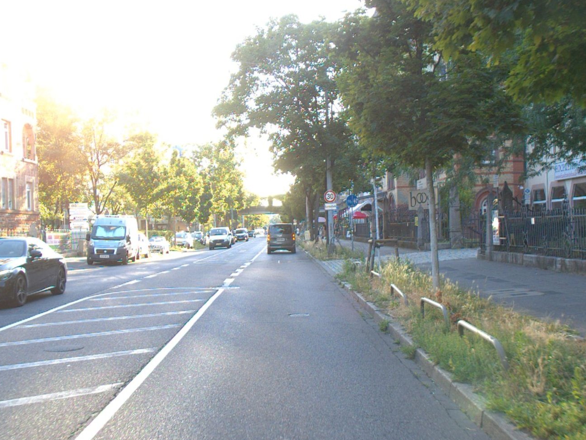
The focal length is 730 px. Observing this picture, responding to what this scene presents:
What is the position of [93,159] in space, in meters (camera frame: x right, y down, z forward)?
(-18.50, -5.30, 67.00)

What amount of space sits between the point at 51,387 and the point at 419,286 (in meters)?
7.52

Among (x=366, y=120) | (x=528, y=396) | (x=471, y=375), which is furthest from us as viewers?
(x=366, y=120)

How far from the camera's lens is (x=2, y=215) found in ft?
149

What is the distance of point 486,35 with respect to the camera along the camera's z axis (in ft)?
16.7

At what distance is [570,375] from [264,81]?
37963 millimetres

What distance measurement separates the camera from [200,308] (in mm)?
13936

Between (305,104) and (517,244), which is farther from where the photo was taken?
(305,104)

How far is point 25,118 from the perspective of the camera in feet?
164

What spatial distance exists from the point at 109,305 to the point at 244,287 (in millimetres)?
4895

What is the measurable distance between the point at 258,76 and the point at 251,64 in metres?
7.21

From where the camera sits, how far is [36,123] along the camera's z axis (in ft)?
172

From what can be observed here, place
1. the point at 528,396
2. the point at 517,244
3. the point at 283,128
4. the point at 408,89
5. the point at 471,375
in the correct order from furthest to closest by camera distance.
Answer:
the point at 283,128, the point at 517,244, the point at 408,89, the point at 471,375, the point at 528,396

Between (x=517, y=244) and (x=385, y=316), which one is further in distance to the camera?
(x=517, y=244)

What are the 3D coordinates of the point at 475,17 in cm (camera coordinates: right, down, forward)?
(133, -141, 534)

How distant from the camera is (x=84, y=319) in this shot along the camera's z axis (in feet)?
41.4

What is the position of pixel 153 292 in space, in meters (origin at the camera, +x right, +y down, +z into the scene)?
(-3.43, 1.69, 17.80)

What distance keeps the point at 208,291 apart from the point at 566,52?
1289cm

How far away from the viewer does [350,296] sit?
16.2m

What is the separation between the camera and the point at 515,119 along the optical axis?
11.4 m

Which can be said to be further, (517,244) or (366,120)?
(517,244)

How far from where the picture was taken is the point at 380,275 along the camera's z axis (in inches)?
599

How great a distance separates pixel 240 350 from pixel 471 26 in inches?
196
